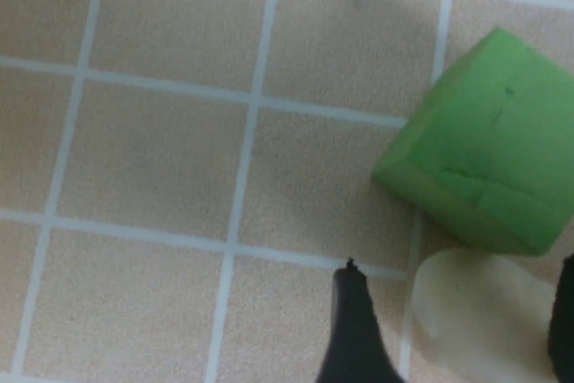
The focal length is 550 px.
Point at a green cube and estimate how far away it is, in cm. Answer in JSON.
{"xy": [506, 143], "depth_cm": 11.3}
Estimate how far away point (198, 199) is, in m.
0.149
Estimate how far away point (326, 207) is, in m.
0.148
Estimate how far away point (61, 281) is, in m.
0.146
